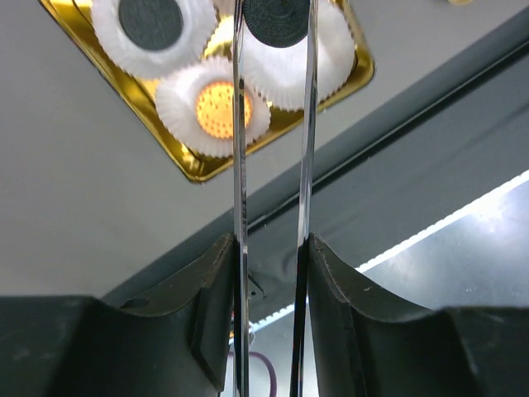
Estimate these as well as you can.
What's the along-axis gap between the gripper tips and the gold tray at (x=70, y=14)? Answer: Roughly 15.3 cm.
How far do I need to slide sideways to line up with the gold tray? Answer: Estimate: 13.7 cm left.
